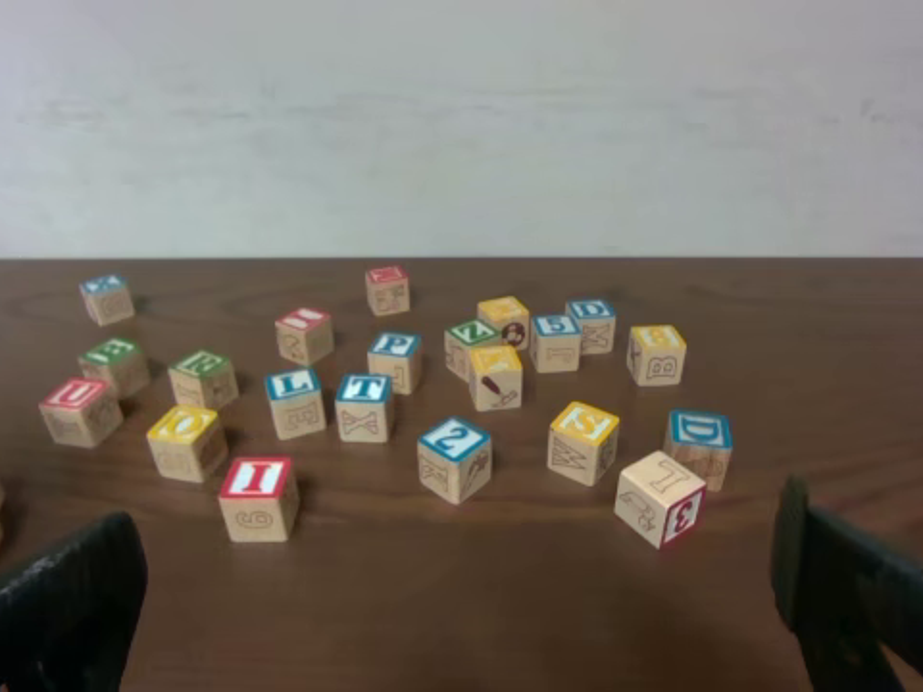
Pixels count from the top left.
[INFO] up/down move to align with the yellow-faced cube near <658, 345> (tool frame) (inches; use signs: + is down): 4.1
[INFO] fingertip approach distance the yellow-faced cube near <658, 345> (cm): 31.1
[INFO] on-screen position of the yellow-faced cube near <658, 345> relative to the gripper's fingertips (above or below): above
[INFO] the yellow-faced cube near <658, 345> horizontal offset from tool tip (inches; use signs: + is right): 5.4
